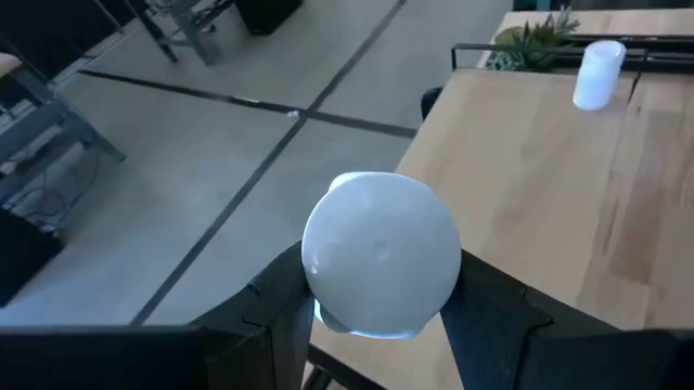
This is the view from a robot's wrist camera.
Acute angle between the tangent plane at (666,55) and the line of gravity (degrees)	88°
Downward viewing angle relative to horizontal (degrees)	48°
